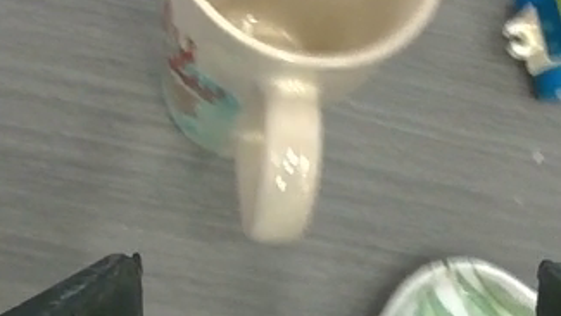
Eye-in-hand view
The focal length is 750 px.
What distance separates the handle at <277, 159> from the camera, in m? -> 0.225 m.
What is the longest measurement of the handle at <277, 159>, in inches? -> 2.0 in.
